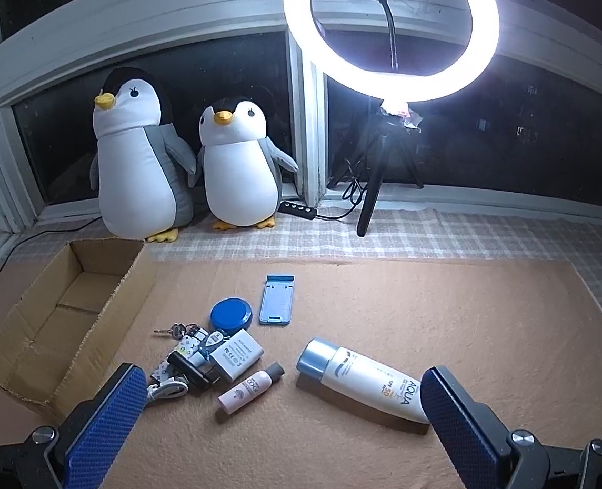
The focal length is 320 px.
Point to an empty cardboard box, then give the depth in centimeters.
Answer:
[69, 327], 35.2 centimeters

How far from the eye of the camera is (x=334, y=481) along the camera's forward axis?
22.0cm

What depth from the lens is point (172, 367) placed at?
0.306 m

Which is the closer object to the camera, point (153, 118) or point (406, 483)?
point (406, 483)

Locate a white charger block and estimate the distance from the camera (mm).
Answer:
(235, 355), 304 mm

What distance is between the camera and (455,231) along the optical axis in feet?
1.702

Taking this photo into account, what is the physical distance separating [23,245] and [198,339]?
1.876ft

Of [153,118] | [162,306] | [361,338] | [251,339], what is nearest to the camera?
[251,339]

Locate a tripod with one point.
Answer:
(391,11)

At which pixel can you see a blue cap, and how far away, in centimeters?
(317, 359), 29.6 centimeters

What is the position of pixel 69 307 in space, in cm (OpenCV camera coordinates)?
(-34.0, 8.7, 38.2)

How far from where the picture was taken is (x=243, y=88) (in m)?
0.512

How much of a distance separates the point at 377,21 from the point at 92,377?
594 millimetres

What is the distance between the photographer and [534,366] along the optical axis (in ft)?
0.959

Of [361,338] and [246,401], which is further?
[361,338]

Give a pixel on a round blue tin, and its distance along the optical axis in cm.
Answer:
(231,313), 36.8 cm

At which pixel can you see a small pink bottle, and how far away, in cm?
[251,388], 28.1 cm

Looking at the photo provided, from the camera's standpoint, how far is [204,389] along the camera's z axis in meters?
0.293

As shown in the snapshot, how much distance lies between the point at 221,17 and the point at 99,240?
38.1 centimetres

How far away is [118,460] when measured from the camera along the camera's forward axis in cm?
22.3

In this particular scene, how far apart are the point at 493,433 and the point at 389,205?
55.0 cm

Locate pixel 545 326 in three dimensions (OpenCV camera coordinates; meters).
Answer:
(0.335, 0.101, 0.337)

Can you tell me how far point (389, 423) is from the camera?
0.263m
